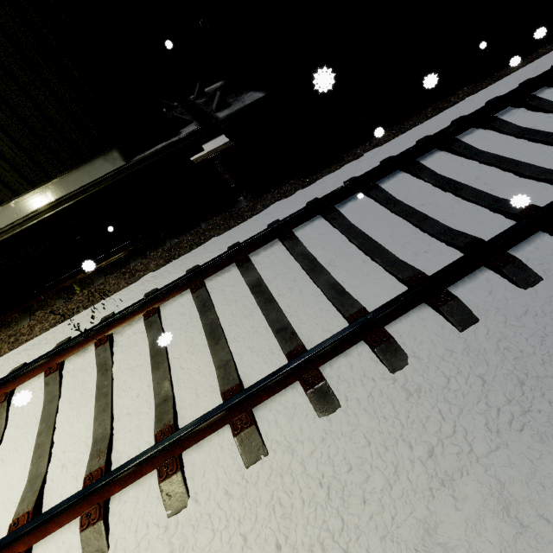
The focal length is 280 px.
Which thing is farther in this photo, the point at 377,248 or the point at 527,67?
the point at 527,67

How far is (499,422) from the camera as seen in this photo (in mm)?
2160

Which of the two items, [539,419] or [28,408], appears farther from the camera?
[28,408]

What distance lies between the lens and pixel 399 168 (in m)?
4.48

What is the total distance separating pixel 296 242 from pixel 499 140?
3524 millimetres

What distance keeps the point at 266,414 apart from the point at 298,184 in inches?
167

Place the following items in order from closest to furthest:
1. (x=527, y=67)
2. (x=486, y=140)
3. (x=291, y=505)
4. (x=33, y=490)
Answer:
(x=291, y=505) < (x=33, y=490) < (x=486, y=140) < (x=527, y=67)

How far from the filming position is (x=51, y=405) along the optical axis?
3541 millimetres

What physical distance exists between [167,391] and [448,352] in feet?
9.62

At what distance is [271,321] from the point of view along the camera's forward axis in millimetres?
3305

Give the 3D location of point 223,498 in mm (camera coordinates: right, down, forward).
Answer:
(-445, 1857, 2316)

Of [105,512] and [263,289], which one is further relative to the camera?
[263,289]

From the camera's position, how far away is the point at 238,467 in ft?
7.93

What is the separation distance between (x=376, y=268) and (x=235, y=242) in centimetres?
238

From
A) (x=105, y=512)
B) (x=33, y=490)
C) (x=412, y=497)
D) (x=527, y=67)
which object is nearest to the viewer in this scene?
(x=412, y=497)

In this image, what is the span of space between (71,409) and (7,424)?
1.02 meters

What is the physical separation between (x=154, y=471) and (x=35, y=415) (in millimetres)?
2145

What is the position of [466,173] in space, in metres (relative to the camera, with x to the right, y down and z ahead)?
(2.73, -1.49, 3.99)

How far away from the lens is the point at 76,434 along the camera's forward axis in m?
3.18

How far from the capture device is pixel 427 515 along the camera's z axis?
6.47 ft

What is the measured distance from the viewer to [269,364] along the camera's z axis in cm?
299

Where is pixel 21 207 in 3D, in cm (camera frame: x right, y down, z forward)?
(-395, -106, 427)

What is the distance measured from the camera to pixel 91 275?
5473 millimetres
